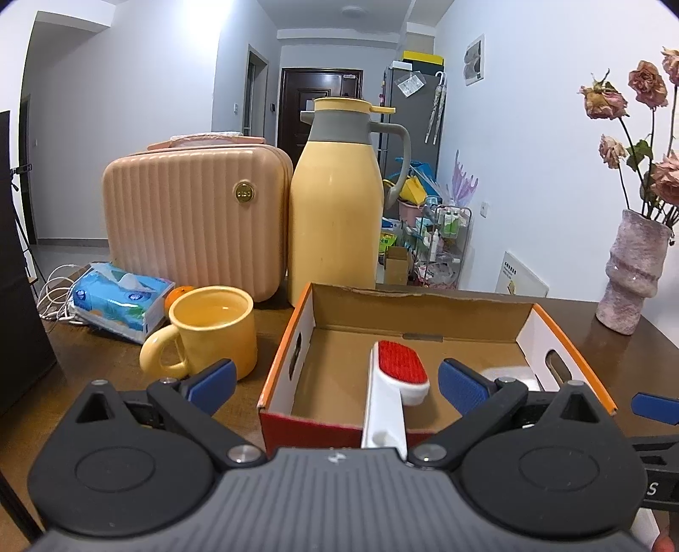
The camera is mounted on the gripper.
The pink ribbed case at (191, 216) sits 40 centimetres from the camera.
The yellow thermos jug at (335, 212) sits 41 centimetres from the camera.
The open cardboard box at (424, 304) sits 41 centimetres from the camera.
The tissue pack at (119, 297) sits 34 centimetres from the camera.
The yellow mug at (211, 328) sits 29 centimetres from the camera.
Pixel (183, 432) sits 7 centimetres from the camera.
